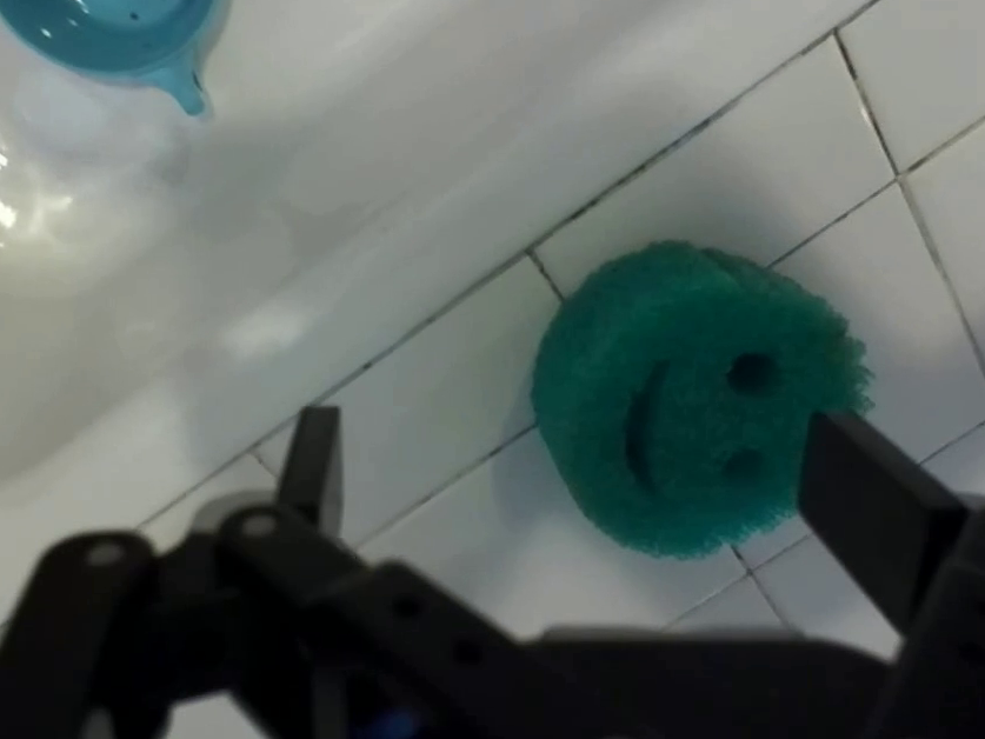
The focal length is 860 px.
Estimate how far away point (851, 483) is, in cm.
14.3
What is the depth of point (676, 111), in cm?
26.3
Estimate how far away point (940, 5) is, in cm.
26.2
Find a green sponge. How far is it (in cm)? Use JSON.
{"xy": [698, 404], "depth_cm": 25.4}
